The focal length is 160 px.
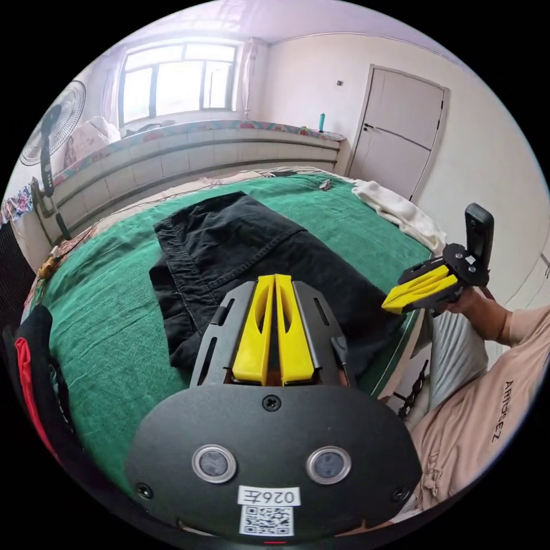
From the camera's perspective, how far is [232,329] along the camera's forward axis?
0.08 m

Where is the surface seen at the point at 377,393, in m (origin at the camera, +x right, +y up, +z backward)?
(0.160, -0.183, -0.193)

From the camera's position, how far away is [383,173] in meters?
1.63

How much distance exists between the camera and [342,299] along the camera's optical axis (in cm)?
24.5

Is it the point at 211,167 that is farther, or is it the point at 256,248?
the point at 211,167

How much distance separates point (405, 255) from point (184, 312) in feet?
2.04

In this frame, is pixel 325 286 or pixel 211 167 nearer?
pixel 325 286

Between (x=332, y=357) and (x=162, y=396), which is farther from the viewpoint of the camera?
(x=162, y=396)

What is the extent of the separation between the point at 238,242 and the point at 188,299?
0.483 ft

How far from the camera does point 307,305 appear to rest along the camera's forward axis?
94mm

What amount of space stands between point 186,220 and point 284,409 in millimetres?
430

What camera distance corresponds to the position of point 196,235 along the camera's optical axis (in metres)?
0.32

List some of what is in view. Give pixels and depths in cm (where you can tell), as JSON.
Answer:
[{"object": "closed door", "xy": [401, 129]}, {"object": "white towel", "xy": [401, 212], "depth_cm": 57.6}, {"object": "black jacket", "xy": [240, 258], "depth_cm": 29.7}, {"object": "window", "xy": [177, 77]}]

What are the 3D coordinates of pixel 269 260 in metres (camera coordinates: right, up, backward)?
(-0.016, 0.035, -0.293)

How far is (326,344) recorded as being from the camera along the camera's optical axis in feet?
0.24

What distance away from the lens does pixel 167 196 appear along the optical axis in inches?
20.81

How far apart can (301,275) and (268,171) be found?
820mm

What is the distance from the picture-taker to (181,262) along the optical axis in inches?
10.80
